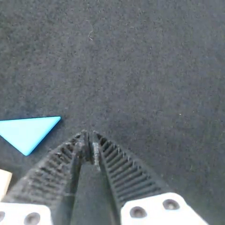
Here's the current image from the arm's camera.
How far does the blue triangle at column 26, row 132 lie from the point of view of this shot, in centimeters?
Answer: The depth is 14.3 cm.
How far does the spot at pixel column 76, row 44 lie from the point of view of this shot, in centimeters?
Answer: The depth is 16.5 cm.
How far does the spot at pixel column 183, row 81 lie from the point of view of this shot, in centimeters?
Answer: The depth is 17.5 cm.
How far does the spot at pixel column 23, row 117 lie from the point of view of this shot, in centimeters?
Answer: The depth is 15.1 cm.
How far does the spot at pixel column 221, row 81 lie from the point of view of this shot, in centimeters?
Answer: The depth is 18.1 cm.
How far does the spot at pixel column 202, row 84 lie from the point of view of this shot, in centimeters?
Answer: The depth is 17.7 cm.
